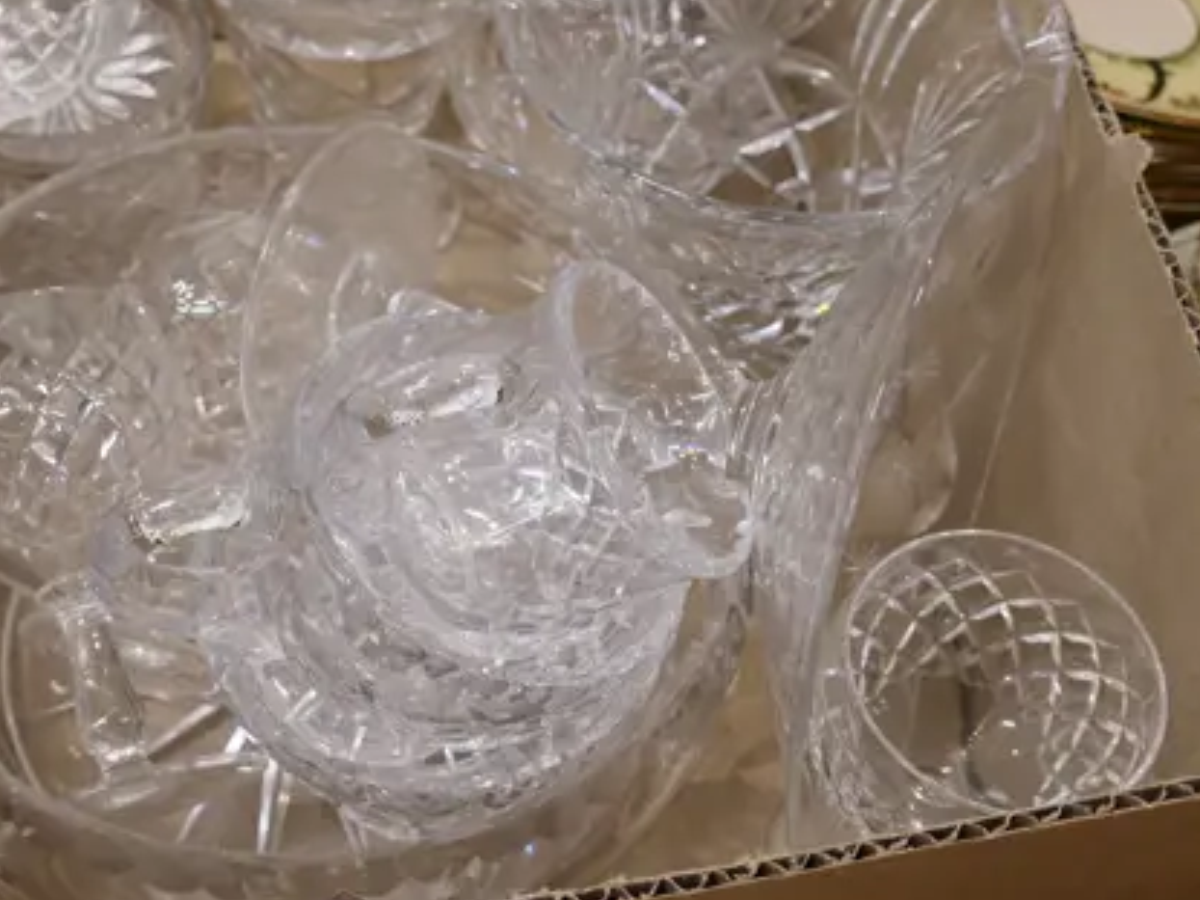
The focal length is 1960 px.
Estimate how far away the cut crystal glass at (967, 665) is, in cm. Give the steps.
Edge pixels: (810, 706), (1169, 706)
Actual size ≈ 9.0 cm
Size in pixels = 1169 - 810 = 359 px
Depth = focal length × actual size / size in pixels = 1960 × 9.0 / 359 = 49.1 cm
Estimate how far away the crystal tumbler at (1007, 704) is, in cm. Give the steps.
Edge pixels: (812, 684), (1168, 686)
Actual size ≈ 8.9 cm
Size in pixels = √((1168 - 812)² + (686 - 684)²) = 356 px
Depth = focal length × actual size / size in pixels = 1960 × 8.9 / 356 = 49.0 cm
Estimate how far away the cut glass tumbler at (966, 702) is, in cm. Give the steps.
Edge pixels: (810, 706), (1170, 706)
Actual size ≈ 9.0 cm
Size in pixels = 1170 - 810 = 360 px
Depth = focal length × actual size / size in pixels = 1960 × 9.0 / 360 = 49.0 cm
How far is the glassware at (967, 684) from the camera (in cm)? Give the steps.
Edge pixels: (810, 706), (1169, 706)
Actual size ≈ 9.0 cm
Size in pixels = 1169 - 810 = 359 px
Depth = focal length × actual size / size in pixels = 1960 × 9.0 / 359 = 49.1 cm
